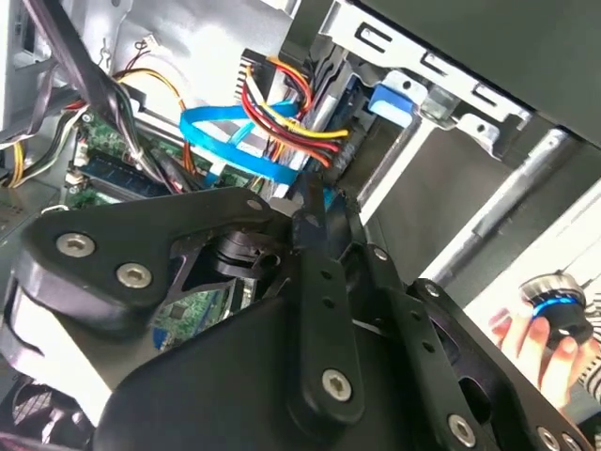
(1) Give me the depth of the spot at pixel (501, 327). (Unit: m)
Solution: About 0.405 metres
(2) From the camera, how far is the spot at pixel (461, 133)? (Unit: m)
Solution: About 0.232 metres
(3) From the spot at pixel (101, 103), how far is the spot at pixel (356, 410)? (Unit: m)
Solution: About 0.209 metres
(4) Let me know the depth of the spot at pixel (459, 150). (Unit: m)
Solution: About 0.228 metres
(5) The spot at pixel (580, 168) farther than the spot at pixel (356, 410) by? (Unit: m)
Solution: About 0.079 metres
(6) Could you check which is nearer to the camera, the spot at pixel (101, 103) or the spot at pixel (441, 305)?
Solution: The spot at pixel (441, 305)
